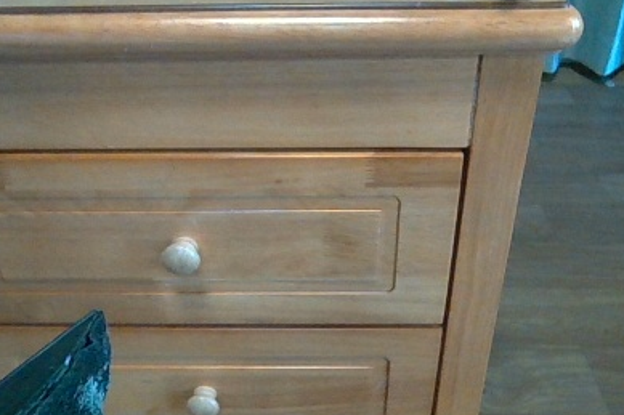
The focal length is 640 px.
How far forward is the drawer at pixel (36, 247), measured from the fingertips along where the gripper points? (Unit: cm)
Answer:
Estimated 28.9 cm.
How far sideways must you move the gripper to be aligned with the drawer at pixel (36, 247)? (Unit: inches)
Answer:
I'd say 7.9 in left.
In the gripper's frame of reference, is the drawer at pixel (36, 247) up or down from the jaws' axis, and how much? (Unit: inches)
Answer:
Go 7.6 in down.
